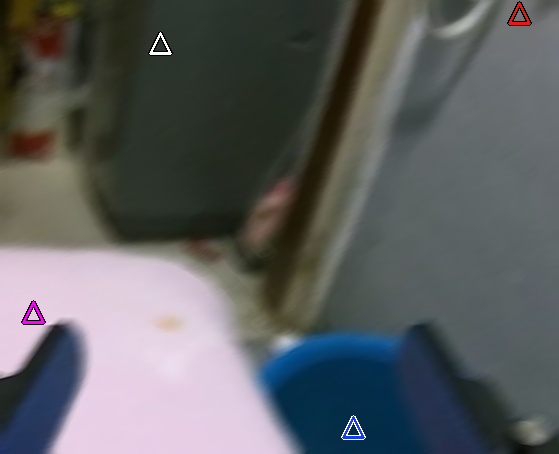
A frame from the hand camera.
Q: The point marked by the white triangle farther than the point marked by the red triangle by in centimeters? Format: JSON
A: {"result_cm": 26.9}
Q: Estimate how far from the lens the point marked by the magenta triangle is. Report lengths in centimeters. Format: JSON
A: {"result_cm": 25.3}
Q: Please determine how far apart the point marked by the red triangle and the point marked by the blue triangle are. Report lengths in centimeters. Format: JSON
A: {"result_cm": 70.1}
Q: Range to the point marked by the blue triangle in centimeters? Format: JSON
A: {"result_cm": 50.2}
